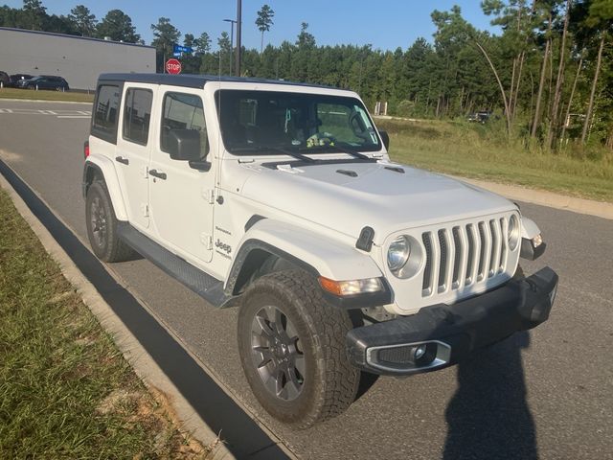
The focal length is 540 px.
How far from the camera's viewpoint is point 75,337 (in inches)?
152

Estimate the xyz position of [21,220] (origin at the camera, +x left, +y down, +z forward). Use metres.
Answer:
(3.57, -0.11, 6.73)

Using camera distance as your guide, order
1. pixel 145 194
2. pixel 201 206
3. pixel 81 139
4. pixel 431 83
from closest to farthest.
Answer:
pixel 201 206
pixel 145 194
pixel 81 139
pixel 431 83

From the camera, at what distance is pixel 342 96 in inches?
190

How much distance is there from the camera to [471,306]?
298 cm

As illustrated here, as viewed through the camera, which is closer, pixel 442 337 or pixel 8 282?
pixel 442 337

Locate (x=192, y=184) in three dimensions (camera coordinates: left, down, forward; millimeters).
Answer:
(870, -346, 4074)

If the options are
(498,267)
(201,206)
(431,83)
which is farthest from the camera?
(431,83)

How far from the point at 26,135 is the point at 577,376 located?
59.9ft

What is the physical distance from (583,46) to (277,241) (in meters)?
21.1

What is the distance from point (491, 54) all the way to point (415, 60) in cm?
5572

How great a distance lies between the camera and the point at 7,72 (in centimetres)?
7006

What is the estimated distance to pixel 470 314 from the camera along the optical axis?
288 centimetres

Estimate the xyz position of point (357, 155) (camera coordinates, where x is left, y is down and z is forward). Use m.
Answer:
(-0.42, -0.61, 4.39)

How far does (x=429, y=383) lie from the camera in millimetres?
3615

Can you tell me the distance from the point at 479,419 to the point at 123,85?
439cm

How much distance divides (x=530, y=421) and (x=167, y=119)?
3534 mm

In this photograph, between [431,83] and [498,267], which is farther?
[431,83]

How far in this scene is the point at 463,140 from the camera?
20.6 metres

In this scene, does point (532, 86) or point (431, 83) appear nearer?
point (532, 86)

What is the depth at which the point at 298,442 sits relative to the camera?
2.98 meters

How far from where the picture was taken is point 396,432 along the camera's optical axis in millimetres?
3088

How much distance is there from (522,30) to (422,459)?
854 inches
